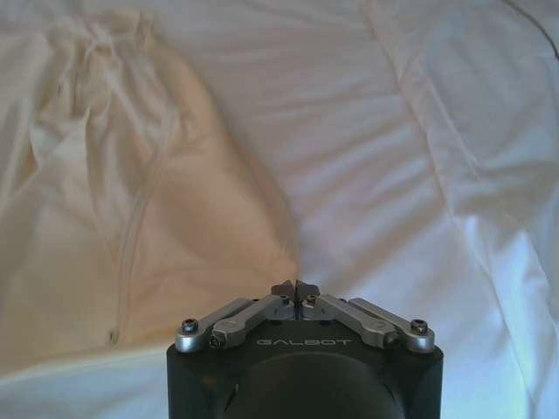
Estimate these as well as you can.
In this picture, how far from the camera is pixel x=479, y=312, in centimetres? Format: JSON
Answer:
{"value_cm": 28.9}
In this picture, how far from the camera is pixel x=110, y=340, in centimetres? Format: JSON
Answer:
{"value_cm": 27.6}
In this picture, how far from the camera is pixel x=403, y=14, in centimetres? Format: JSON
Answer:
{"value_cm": 52.2}
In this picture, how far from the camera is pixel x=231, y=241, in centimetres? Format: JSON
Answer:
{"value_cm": 31.7}
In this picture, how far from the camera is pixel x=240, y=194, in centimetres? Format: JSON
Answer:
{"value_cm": 34.4}
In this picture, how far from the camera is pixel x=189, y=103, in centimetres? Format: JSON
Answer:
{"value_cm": 42.5}
